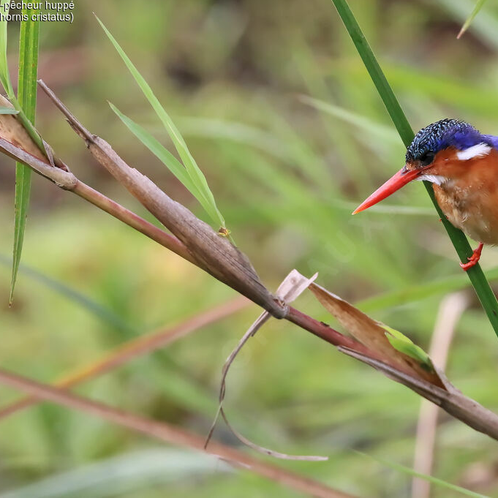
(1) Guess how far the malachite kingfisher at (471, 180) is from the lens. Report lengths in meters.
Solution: 0.44 meters
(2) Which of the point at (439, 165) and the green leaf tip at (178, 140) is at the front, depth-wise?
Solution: The green leaf tip at (178, 140)
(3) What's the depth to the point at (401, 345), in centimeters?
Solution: 37 centimeters
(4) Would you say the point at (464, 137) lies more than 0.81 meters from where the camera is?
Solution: Nope
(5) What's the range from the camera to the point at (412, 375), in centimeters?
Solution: 38 centimeters
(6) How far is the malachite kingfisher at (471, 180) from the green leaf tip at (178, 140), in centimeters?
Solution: 13 centimeters
